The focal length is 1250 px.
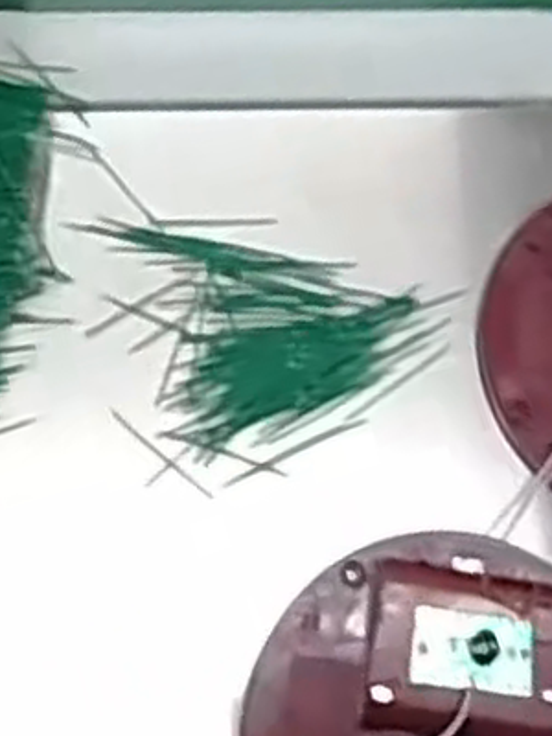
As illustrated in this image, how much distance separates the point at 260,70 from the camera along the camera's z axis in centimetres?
46.1

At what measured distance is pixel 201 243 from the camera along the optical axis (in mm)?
438

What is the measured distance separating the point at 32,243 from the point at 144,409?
2.72 inches

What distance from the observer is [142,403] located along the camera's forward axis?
1.390 ft

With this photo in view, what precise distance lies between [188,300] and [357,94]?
0.10 meters

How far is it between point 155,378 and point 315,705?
0.12 meters

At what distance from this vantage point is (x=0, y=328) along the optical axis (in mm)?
429

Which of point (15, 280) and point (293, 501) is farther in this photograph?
point (293, 501)

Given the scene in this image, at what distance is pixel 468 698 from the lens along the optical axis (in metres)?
0.38

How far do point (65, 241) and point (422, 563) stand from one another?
0.535ft

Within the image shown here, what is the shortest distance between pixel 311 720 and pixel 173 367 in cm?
11.9

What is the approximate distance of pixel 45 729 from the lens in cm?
57.0

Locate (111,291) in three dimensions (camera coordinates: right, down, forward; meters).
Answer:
(-0.056, -0.027, 0.433)

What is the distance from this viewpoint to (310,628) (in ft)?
1.32

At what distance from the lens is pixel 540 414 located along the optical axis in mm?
417

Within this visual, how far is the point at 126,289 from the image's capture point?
433 millimetres

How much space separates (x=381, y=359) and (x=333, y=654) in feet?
0.32

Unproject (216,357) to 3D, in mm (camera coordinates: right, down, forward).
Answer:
(-20, -4, 426)

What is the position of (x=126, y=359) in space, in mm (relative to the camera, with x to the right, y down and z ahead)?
(-50, -3, 428)
